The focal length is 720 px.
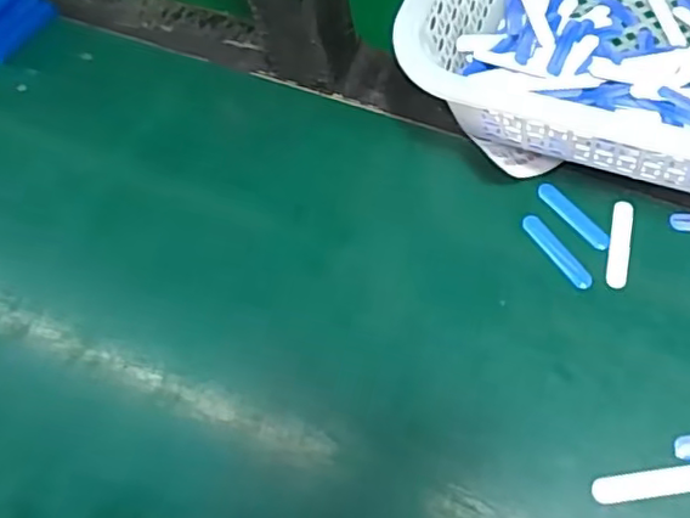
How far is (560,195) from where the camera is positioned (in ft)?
1.315

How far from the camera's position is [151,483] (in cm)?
38.8

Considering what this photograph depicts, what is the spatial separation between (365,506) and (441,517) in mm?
35

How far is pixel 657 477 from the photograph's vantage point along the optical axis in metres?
0.338

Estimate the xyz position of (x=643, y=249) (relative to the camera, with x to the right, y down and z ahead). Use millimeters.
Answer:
(163, -5, 379)

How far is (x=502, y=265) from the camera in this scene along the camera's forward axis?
392 millimetres

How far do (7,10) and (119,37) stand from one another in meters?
0.078

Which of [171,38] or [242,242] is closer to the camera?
[242,242]

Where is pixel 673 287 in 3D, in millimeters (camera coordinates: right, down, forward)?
(174, 15, 369)

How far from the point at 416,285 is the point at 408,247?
24 mm

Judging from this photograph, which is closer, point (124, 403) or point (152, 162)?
point (124, 403)

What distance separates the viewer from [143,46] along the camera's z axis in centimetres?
50.6

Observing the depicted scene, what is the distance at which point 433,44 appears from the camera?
38.9 cm

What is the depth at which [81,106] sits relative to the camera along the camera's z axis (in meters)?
0.495

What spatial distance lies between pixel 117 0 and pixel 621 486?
1.498 ft

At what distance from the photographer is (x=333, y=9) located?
1.356ft

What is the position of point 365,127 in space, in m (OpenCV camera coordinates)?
(0.014, -0.083, 0.445)

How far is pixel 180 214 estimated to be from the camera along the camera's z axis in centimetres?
44.6

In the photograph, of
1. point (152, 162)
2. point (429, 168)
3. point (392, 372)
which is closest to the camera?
point (392, 372)

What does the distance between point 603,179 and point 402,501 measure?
7.93 inches

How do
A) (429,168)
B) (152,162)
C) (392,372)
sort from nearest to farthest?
(392,372) < (429,168) < (152,162)

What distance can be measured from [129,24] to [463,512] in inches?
15.26

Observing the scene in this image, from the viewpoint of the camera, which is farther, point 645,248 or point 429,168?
point 429,168
